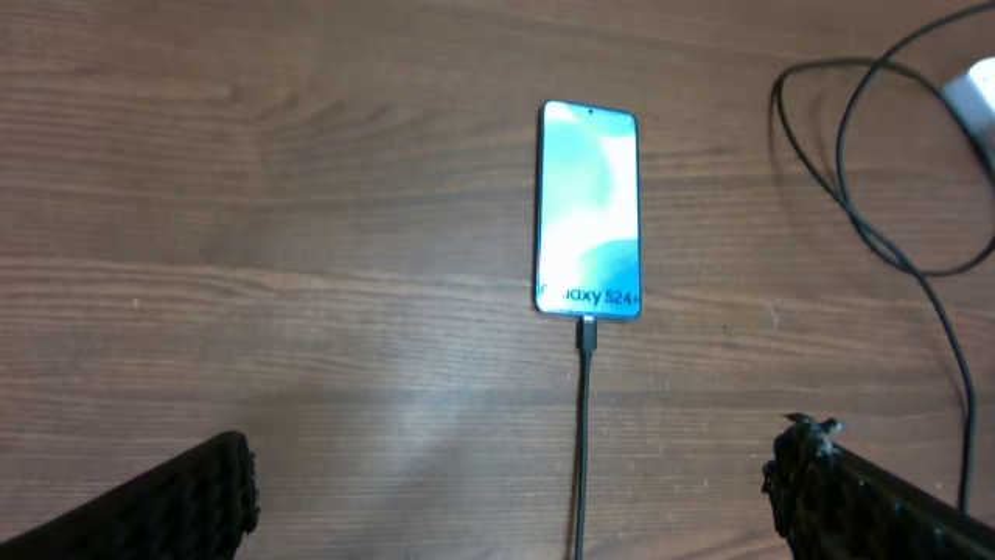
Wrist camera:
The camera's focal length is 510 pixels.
To grasp the phone, what opening width is needed? No need to be exact. 74 mm wide.
